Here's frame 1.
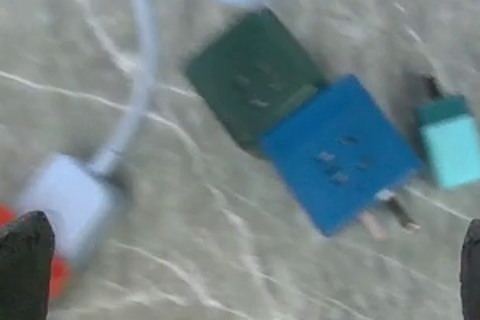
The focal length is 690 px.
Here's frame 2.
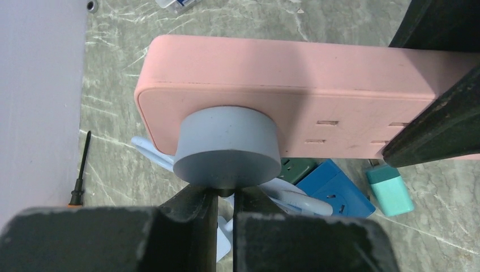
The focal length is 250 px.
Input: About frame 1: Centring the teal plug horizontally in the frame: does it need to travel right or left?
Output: Left
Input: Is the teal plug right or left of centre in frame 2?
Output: Right
